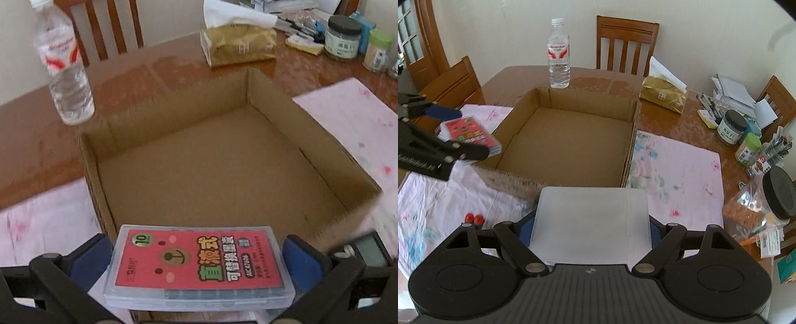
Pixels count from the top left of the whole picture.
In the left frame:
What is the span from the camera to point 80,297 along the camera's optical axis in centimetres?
7.0

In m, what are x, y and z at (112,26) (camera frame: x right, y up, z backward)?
(-0.338, 0.534, -1.084)

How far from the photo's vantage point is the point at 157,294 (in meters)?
0.120

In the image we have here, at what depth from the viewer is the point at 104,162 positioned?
38.7 cm

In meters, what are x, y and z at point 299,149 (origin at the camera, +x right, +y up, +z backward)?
(0.127, 0.016, -0.369)

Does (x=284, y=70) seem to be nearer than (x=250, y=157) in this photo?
No

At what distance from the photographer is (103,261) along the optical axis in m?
0.130

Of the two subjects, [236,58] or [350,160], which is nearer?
[350,160]

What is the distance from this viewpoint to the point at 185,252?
0.465 feet

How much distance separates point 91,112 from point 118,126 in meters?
0.138

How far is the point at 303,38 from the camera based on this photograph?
1.916ft

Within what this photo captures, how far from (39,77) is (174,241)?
1.245 metres

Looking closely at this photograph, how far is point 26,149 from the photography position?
440 mm

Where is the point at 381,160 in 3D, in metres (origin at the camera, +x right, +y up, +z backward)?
(0.257, 0.003, -0.374)

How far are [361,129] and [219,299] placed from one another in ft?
1.302

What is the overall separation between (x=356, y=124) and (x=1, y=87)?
4.176 feet

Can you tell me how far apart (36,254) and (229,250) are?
0.916 ft

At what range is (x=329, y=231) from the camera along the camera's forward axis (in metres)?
0.239

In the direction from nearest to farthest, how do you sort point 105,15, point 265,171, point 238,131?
point 265,171
point 238,131
point 105,15

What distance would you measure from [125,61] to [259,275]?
21.90 inches

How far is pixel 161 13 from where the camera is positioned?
1.209 metres

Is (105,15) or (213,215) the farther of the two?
(105,15)

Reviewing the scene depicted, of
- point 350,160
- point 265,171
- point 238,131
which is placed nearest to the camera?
point 350,160
